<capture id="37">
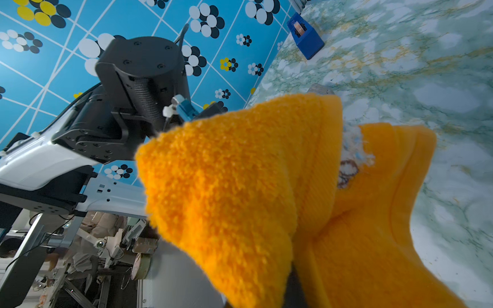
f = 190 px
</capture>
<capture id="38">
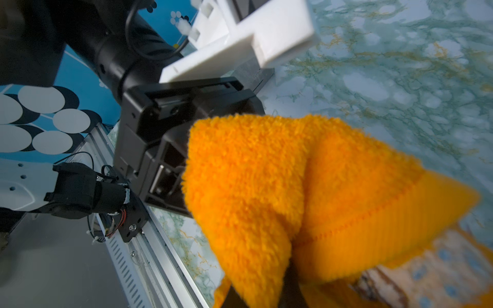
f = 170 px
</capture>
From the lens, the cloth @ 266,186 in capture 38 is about 2 inches away.
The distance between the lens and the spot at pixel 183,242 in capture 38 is 13 inches.
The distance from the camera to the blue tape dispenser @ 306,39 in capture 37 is 20 inches.
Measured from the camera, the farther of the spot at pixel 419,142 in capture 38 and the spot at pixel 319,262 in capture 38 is the spot at pixel 419,142 in capture 38.
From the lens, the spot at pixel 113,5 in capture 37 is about 21 inches away.
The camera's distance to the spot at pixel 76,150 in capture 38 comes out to 21 inches.
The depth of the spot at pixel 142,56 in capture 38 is 5 inches.
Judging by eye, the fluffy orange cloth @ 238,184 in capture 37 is 2 inches from the camera.
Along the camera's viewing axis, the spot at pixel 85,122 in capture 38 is 21 inches out.
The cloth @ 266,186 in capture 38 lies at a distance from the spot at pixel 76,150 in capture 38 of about 29 inches.
